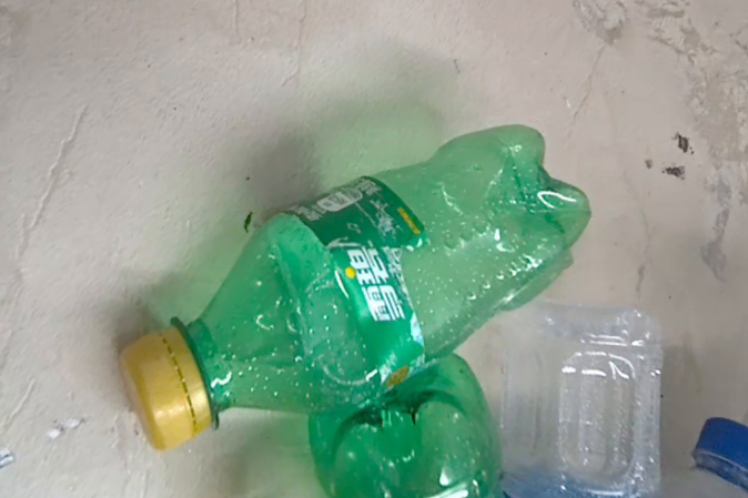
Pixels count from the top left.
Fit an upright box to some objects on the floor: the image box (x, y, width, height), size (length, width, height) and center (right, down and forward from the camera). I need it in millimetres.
green plastic bottle: [121, 126, 469, 323], [148, 52, 64], [-8, 4, 242] mm

